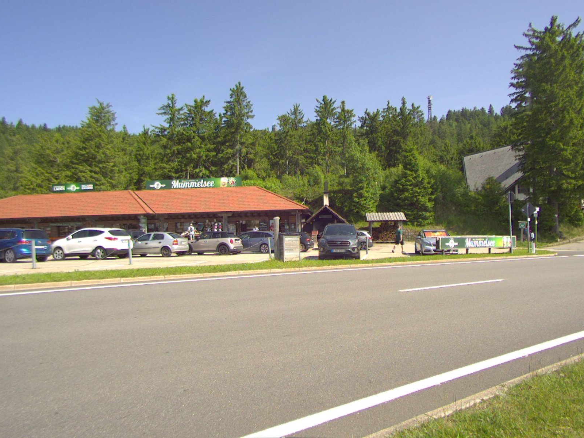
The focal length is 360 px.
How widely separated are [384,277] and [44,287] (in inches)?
308

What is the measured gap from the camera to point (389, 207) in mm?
40249

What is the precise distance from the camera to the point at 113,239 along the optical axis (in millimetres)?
18670

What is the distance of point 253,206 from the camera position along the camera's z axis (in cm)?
3366

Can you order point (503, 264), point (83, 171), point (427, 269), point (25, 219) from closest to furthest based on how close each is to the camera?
1. point (427, 269)
2. point (503, 264)
3. point (25, 219)
4. point (83, 171)

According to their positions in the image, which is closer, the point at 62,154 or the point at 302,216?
the point at 302,216

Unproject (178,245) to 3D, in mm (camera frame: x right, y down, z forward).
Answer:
(-6467, 1482, 20517)

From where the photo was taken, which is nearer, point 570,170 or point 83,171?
point 570,170

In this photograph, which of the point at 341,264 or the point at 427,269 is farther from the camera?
the point at 341,264

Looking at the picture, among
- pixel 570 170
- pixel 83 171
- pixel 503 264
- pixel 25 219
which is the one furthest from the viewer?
pixel 83 171

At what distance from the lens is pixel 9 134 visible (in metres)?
64.9

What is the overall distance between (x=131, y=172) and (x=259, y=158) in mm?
25957

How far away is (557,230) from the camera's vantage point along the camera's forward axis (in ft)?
113

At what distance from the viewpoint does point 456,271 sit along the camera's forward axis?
34.9 feet

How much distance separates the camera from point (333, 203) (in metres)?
42.1

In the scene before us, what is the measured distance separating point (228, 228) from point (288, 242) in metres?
23.2

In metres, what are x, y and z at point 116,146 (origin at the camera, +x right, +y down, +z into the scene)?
(-35.24, -13.86, 72.35)

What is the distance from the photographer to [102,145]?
59566 millimetres

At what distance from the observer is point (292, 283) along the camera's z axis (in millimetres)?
8381

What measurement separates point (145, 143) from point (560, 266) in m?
79.5

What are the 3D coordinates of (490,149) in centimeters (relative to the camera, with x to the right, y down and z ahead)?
(3720, -1247, 6737)

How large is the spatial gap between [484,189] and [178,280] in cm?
4063

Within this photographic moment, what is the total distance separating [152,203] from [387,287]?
32.7 m
